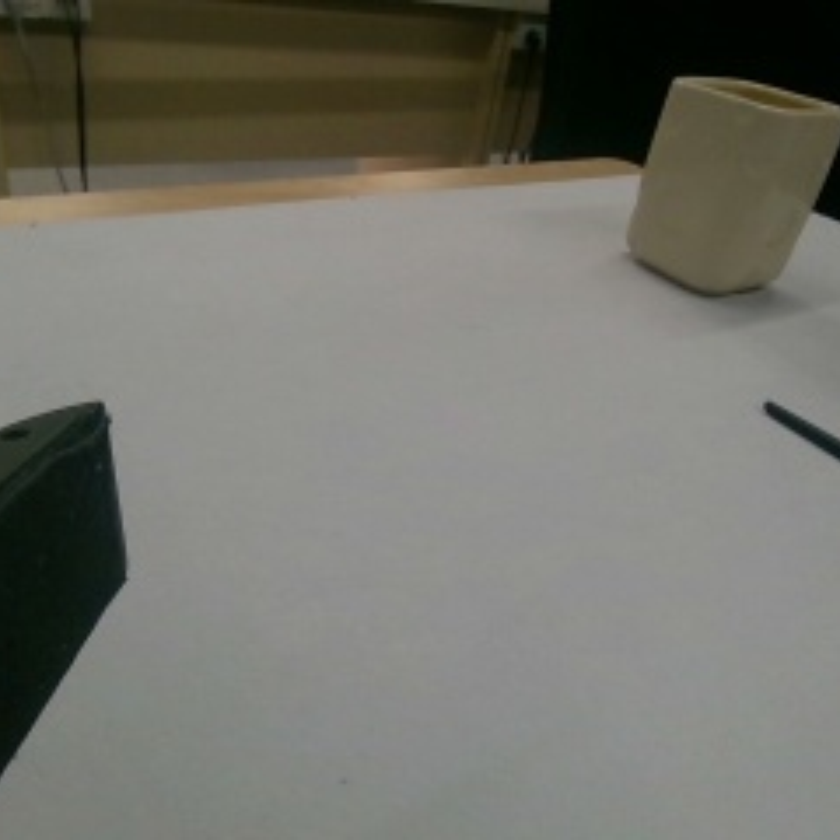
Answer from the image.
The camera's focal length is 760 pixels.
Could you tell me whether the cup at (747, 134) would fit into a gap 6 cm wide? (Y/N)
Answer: N
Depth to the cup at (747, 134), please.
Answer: approximately 40.3 cm
